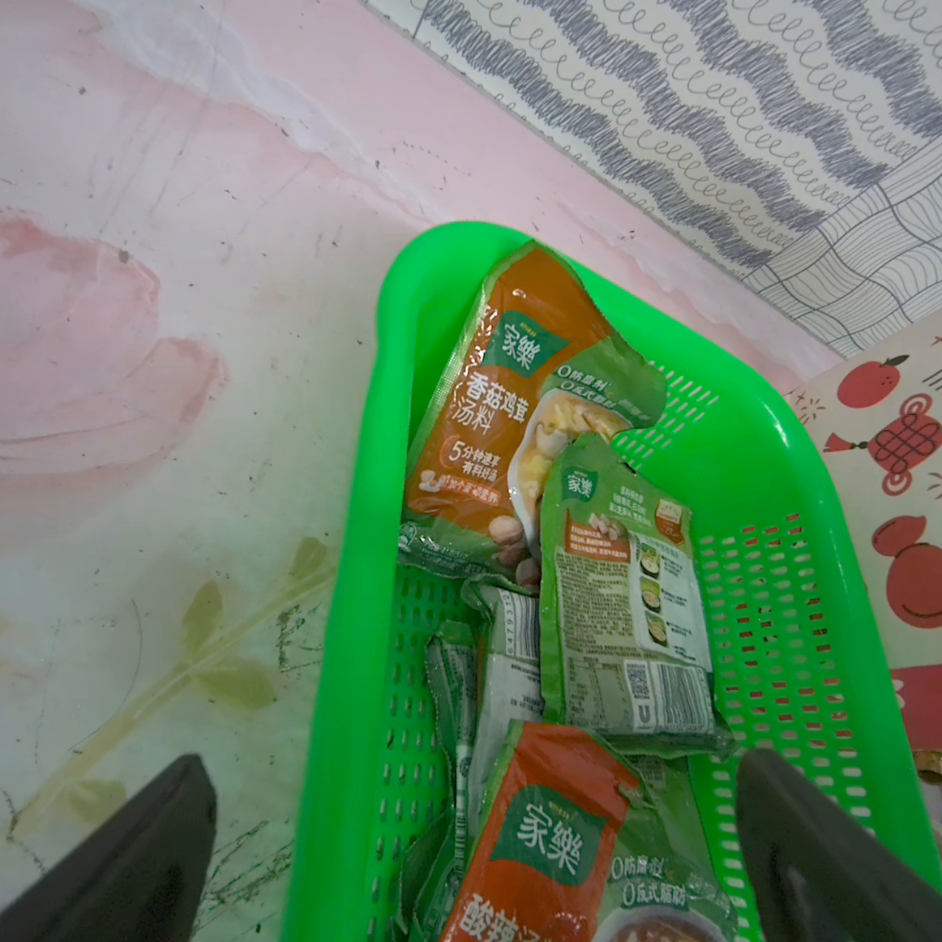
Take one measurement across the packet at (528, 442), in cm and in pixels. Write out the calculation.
Physical size ≈ 12.7 cm
Opposite edges: (467, 576), (593, 303)
Size in the image = sqrt((593 - 467)^2 + (576 - 303)^2) = 301 px
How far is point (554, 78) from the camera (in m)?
0.458
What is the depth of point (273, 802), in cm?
19.6
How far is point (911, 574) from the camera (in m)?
0.280
